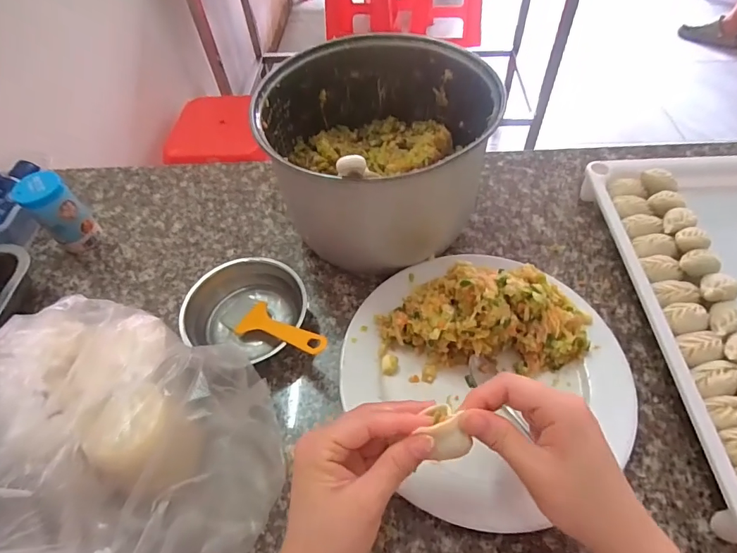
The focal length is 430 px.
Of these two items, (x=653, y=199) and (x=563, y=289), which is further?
(x=653, y=199)

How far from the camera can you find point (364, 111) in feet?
1.738

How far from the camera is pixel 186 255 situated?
510mm

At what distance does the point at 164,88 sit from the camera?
1157mm

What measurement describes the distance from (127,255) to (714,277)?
620 millimetres

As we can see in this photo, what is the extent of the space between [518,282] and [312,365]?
0.687 ft

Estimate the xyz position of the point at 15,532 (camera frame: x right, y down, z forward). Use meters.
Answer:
(-0.215, 0.155, 0.260)

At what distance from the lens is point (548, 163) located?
22.20 inches

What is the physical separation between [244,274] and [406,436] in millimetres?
255

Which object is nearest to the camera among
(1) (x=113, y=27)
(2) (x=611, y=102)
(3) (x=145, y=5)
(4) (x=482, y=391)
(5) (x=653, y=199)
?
(4) (x=482, y=391)

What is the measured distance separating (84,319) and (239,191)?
26.6 centimetres

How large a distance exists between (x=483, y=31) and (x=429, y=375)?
77.58 inches

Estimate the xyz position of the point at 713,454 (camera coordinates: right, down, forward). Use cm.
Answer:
(25.2, 13.0, 31.2)

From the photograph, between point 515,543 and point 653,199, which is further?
point 653,199

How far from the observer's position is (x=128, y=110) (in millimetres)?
1008

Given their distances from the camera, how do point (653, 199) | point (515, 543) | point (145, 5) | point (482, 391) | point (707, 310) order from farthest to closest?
point (145, 5) → point (653, 199) → point (707, 310) → point (515, 543) → point (482, 391)

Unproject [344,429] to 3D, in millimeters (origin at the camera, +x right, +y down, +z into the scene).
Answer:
(-15, 95, 265)

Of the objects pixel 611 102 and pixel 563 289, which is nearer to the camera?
pixel 563 289

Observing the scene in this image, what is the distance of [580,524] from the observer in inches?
9.52

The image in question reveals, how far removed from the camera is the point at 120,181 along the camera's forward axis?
1.934 feet

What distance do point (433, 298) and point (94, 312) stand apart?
0.968ft

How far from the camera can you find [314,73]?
1.549 ft

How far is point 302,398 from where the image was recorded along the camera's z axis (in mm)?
402
